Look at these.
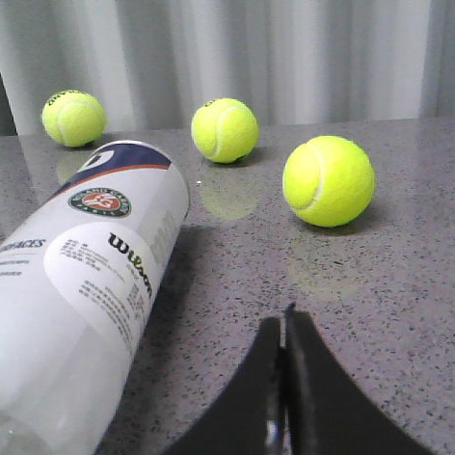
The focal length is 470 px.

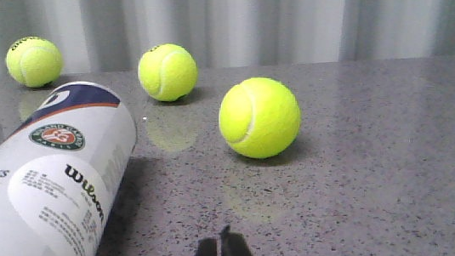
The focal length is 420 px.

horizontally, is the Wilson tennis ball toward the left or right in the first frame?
left
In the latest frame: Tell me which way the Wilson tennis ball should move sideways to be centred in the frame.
right
